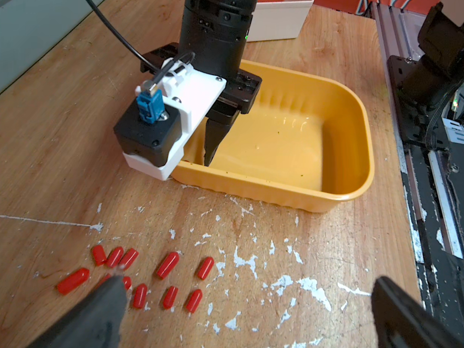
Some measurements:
What depth does the camera see the storage box at pixel (279, 18) at?
=> 44.6 cm
How far left/right must the TCP travel to sit in line with the tray at pixel (294, 155)?
=> right: 6.7 cm
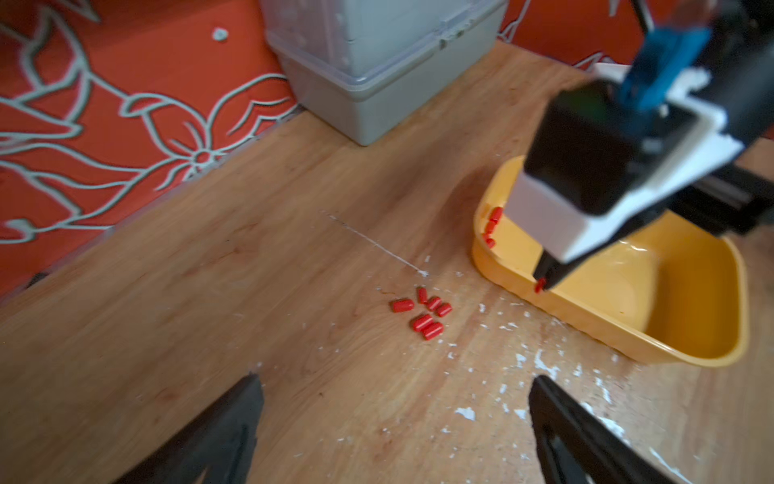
What depth does the camera see the storage box at pixel (361, 99) at?
=> 36.5 cm
How far left/right must the TCP travel to sit in line with the storage box at pixel (361, 99)?
=> left: 3.9 cm
